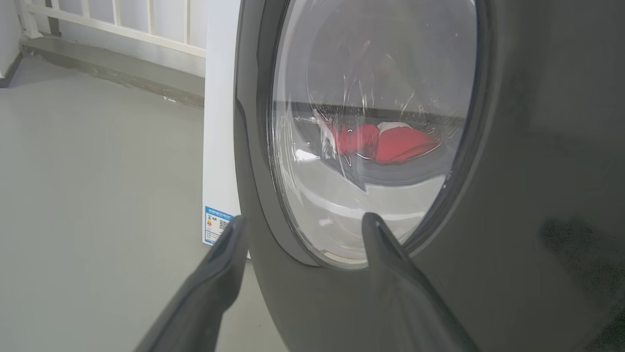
How much distance separates the camera from point <99, 199>? Roughly is fine.
~28 inches
How much distance separates the camera from point <128, 23>? Roughly is fine.
~40 inches
How much distance separates the camera from point <211, 81>? Roughly is fine.
~18 inches
How much distance separates the camera from point <127, 111>? Roughly is fine.
~41 inches
How much distance separates the camera from point <217, 190>? Roughly is fine.
~23 inches
